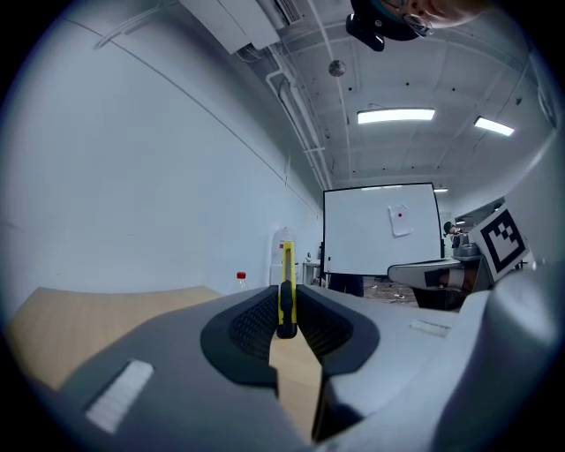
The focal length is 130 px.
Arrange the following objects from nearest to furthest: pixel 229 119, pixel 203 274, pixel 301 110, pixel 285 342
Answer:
pixel 285 342, pixel 203 274, pixel 229 119, pixel 301 110

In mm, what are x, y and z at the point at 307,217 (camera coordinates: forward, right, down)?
(3027, 553, -145)

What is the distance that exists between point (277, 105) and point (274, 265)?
2.474m

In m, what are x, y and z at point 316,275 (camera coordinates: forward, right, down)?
(3.238, 0.843, 1.337)

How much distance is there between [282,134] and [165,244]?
2.267 m

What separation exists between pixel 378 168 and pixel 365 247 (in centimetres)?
386.9

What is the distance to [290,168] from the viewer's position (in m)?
2.223

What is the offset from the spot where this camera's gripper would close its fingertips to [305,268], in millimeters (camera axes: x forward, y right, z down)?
(2647, 470, 914)

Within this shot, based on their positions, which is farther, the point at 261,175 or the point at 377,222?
the point at 261,175

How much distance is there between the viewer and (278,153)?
74.10 inches

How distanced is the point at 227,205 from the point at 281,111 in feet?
6.580

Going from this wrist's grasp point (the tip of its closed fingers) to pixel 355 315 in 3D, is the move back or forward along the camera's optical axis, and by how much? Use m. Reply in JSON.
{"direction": "back", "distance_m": 0.052}

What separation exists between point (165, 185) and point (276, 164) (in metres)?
1.492

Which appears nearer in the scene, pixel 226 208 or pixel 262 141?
pixel 226 208

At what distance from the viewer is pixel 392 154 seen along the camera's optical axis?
282.7cm

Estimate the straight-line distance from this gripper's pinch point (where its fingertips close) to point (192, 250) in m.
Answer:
0.910

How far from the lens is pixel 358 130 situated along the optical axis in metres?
2.363

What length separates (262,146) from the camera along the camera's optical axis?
1511 mm

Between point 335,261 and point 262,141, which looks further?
point 262,141

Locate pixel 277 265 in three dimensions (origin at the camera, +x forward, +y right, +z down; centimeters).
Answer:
(158.1, -7.3, 50.6)

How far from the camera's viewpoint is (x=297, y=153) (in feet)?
8.691

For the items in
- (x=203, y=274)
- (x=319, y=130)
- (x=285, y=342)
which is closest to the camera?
(x=285, y=342)

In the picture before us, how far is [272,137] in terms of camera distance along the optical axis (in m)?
1.715

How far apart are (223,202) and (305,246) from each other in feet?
7.047

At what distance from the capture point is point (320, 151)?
2.063 metres

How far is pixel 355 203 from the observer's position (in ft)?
3.951

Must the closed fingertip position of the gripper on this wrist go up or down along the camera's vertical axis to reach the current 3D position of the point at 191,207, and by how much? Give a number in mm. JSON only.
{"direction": "up", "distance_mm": 165}
